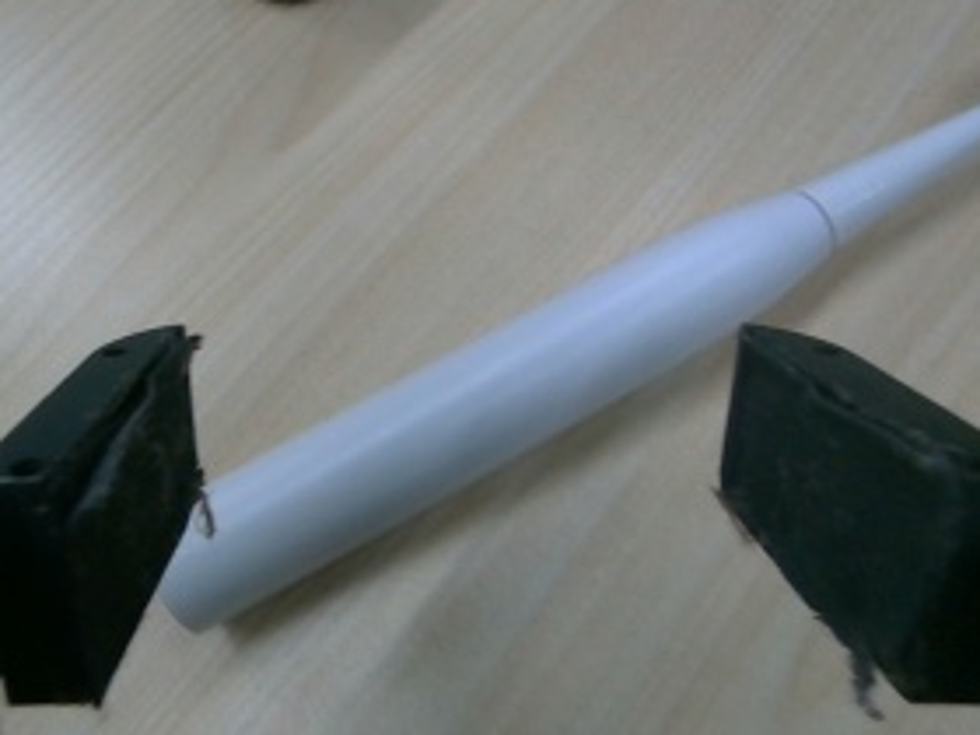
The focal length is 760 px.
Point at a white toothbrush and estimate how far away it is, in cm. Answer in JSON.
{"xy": [467, 411], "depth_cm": 14.7}
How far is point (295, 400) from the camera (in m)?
0.180
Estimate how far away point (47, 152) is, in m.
0.247
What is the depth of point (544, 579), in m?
0.147
